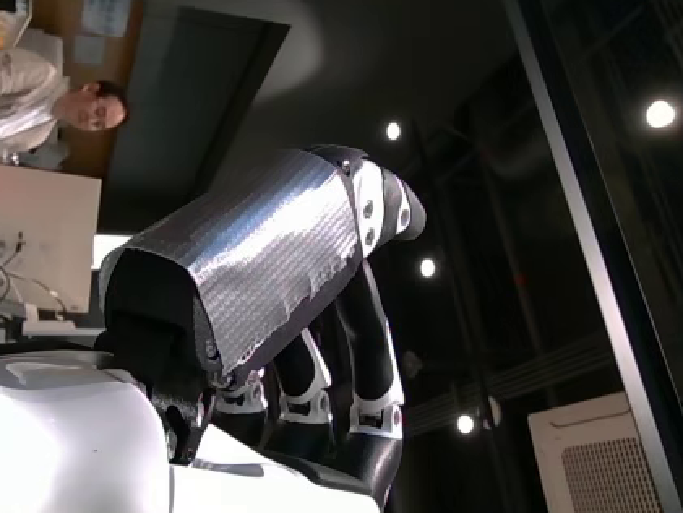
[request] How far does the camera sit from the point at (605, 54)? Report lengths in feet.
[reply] about 11.5 feet
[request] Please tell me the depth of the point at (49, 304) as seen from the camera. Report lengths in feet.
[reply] about 6.2 feet
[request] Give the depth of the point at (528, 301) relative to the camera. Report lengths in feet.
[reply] about 13.0 feet
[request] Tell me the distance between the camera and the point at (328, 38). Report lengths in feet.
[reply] about 12.6 feet
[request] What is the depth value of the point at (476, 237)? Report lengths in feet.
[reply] about 14.4 feet
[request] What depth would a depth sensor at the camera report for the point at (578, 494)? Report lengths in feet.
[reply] about 10.0 feet
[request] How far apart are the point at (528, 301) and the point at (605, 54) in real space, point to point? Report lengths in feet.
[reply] about 4.7 feet
